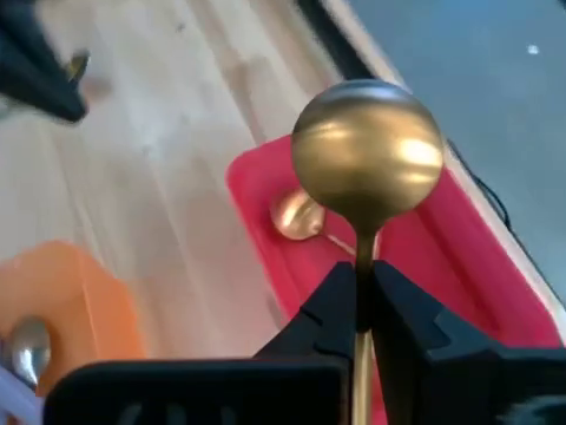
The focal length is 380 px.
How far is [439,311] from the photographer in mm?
71

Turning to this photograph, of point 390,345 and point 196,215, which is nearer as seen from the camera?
point 390,345

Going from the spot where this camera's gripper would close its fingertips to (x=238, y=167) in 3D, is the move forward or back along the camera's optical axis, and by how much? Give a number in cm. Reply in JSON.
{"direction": "forward", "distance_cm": 14.1}

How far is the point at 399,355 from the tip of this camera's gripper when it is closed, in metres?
0.039

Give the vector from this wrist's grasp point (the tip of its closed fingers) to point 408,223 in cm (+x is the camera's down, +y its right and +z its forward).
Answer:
(-1.0, 7.1, 16.8)

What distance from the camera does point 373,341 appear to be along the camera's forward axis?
8.9 cm

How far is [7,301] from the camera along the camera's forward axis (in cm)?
27.5

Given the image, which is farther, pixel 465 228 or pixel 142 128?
pixel 142 128

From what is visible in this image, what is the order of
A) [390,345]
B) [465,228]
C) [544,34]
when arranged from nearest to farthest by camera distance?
[390,345]
[465,228]
[544,34]

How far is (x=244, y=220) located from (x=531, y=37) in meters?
1.629

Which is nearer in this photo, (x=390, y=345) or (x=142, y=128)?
(x=390, y=345)

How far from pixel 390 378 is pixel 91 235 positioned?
292mm

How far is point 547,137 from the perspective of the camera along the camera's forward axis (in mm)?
1196

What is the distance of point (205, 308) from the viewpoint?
27.9 cm

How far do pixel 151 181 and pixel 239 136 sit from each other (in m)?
0.080

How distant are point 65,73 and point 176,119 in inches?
5.46

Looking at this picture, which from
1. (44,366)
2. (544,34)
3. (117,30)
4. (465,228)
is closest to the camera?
(465,228)

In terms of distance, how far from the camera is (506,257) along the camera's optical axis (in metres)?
0.198

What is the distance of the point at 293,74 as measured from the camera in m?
0.346

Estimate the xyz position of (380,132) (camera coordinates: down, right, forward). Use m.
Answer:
(-0.019, 0.023, 0.089)

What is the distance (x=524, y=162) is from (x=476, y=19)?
2.112 ft

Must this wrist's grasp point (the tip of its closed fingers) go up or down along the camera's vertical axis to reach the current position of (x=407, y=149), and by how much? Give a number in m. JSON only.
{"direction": "up", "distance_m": 0.034}

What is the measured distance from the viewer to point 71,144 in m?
0.348

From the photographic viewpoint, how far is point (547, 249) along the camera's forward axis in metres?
1.062

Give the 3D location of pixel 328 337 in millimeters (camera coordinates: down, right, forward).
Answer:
(21, 8, 63)

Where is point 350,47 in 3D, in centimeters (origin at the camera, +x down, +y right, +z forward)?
(-14.4, 6.0, 33.0)

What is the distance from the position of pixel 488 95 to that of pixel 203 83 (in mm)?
1268
